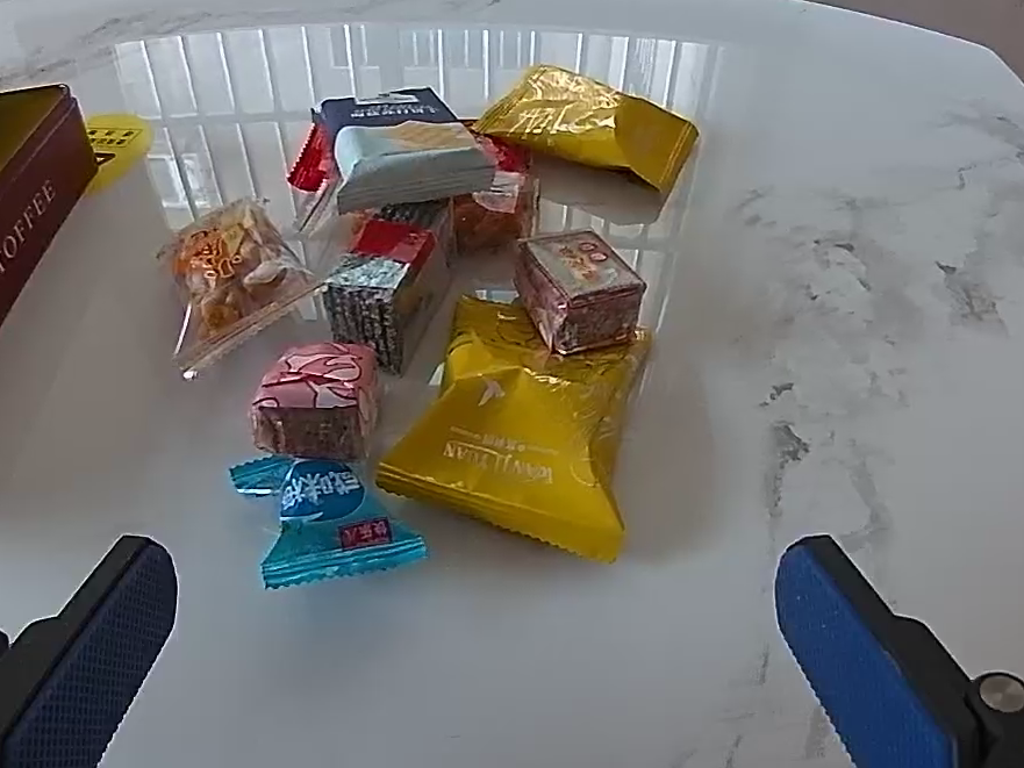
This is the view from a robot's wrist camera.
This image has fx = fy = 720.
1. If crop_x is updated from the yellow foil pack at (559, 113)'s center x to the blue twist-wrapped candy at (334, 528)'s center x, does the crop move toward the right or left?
left
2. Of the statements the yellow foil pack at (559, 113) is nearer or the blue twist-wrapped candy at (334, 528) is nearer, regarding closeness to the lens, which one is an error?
the yellow foil pack is nearer
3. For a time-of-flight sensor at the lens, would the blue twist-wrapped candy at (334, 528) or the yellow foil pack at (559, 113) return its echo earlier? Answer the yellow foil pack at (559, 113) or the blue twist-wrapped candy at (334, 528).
the blue twist-wrapped candy
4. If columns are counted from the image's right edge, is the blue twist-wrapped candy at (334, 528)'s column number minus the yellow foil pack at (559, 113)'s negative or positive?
positive
